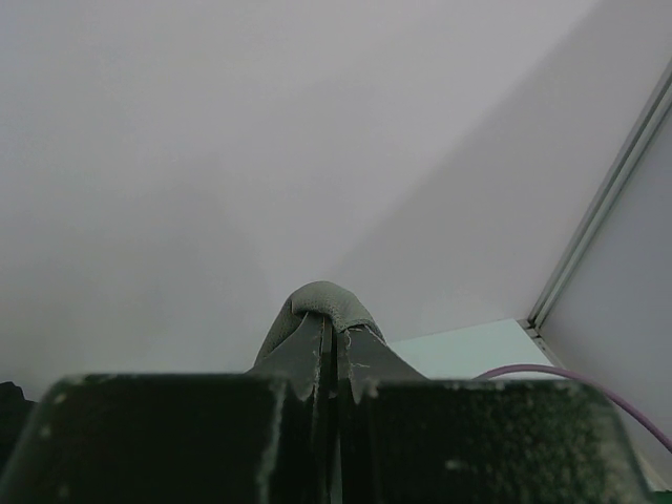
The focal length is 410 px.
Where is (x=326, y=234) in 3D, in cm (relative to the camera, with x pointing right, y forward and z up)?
(-2.2, 66.2, 3.3)

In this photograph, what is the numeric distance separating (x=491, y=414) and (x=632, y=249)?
0.93m

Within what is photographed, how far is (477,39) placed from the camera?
0.54 metres

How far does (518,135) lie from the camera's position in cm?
66.2

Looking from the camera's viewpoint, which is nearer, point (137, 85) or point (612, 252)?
point (137, 85)

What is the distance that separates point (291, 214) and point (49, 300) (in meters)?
0.36

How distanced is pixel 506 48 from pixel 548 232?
1.380 feet

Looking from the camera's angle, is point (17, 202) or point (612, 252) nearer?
point (17, 202)

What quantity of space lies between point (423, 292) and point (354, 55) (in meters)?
0.49

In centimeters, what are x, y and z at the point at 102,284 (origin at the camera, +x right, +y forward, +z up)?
(-34.2, 58.8, -4.2)

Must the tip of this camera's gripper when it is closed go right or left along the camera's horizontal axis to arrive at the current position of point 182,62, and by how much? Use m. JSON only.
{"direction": "left", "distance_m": 0.172}

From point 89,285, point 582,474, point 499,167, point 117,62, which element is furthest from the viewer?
point 499,167

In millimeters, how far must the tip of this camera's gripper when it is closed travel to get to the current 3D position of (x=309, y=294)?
11

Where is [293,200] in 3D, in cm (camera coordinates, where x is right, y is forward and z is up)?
(-6.8, 60.3, 8.1)

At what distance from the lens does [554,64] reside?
1.975 ft

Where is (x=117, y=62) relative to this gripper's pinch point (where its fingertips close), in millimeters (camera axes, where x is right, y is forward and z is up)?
(-234, 280, 221)

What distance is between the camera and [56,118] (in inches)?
17.42

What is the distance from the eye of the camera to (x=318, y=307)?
14.0 centimetres

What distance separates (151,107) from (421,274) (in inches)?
21.25

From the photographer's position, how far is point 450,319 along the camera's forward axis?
92.6cm

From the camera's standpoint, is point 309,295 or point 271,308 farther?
point 271,308

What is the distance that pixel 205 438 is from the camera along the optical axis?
3.2 centimetres

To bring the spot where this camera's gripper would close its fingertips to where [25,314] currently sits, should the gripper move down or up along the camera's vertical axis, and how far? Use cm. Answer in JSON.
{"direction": "down", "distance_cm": 6.7}

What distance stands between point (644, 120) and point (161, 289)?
0.87m

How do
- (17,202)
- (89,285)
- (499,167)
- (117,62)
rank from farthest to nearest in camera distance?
(499,167) > (89,285) > (17,202) > (117,62)

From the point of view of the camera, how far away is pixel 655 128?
713mm

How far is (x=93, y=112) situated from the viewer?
17.77 inches
